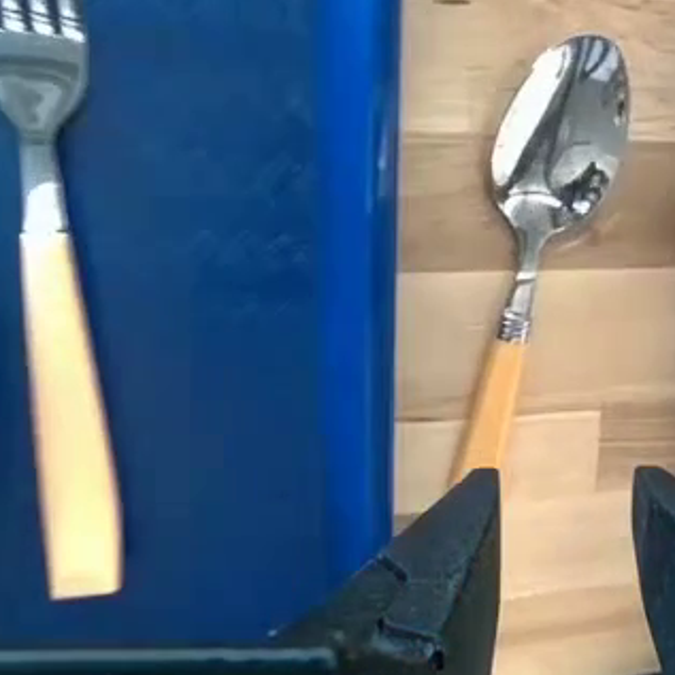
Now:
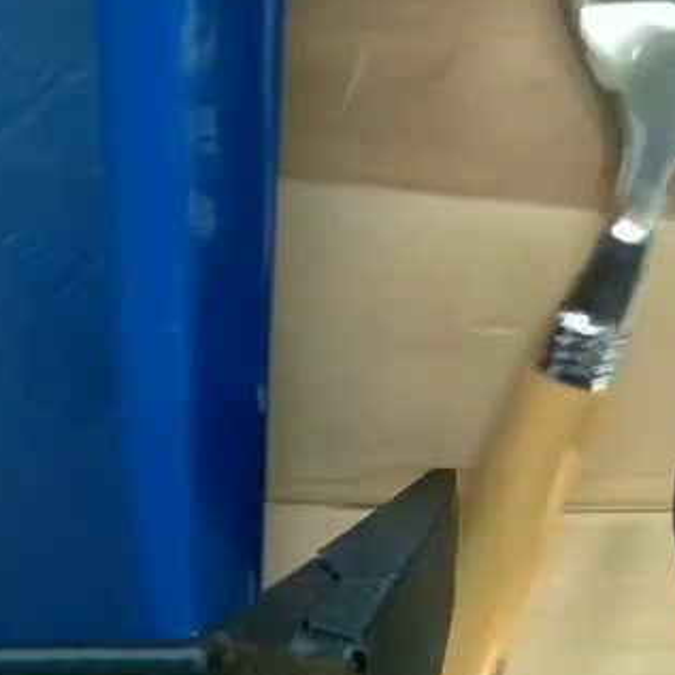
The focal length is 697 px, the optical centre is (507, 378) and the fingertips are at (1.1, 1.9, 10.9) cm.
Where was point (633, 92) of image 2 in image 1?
[520, 225]
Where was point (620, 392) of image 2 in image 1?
[534, 346]
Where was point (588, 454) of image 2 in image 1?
[523, 380]
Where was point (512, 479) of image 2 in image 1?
[489, 395]
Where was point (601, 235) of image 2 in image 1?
[514, 279]
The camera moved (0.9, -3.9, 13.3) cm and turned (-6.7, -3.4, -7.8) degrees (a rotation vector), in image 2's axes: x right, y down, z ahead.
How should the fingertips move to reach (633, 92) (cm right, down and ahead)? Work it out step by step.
Same point in image 1: (520, 225)
Lens distortion: too large to triangulate
Estimated depth ≈ 9.1 cm
Right of the camera = (x - centre x) * depth / focal length = (633 - 507) * 9.1 / 697 = 1.6 cm
Down from the camera = (y - centre y) * depth / focal length = (92 - 378) * 9.1 / 697 = -3.7 cm
From the fingertips = (right, down, depth) - fingertips = (1.6, -3.7, 9.1) - (1.1, 1.9, 10.9) = (0.5, -5.6, -1.8) cm
Would the fingertips close on that exact spot? no
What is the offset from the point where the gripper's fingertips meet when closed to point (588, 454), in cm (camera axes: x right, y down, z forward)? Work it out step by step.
Same point in image 1: (523, 380)
Lens distortion: small
Without the rotation = (523, 380) rotated by (6.7, 3.4, 7.8) degrees = (570, 303)
Disparity in y = 303 - 454 = -151 px
Pixels from centre = 303 - 378 = -75 px
Depth = (focal length * move down - pixels from centre * move ahead) / disparity = (697 * (-3.9) - (-75) * 13.3) / (-151) = (-2718.3 - (-997.5)) / (-151) = -1720.8 / (-151) = 11.4 cm
Right of the camera = (x - centre x) * depth / focal length = (588 - 507) * 11.4 / 697 = 1.3 cm
Down from the camera = (y - centre y) * depth / focal length = (454 - 378) * 11.4 / 697 = 1.2 cm
From the fingertips = (right, down, depth) - fingertips = (1.3, 1.2, 11.4) - (1.1, 1.9, 10.9) = (0.2, -0.7, 0.5) cm
Would the fingertips close on that exact spot? maybe
